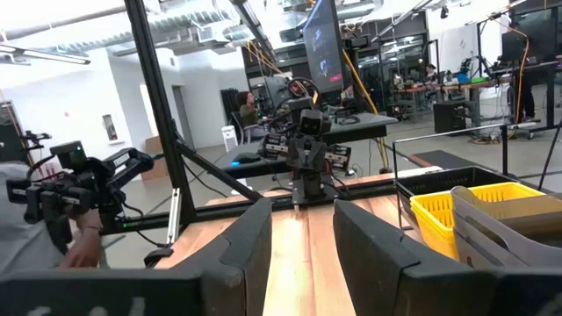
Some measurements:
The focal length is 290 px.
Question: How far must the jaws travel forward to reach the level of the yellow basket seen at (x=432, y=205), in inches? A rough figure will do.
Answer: 11

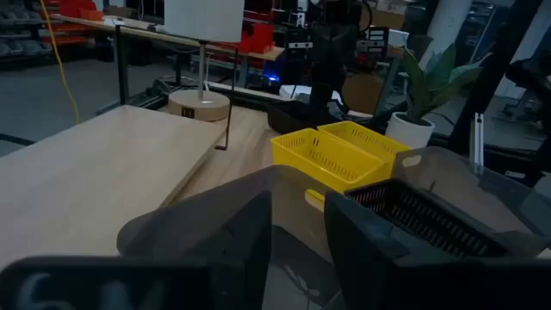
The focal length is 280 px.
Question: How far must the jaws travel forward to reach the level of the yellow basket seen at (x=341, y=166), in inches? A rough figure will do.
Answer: 14

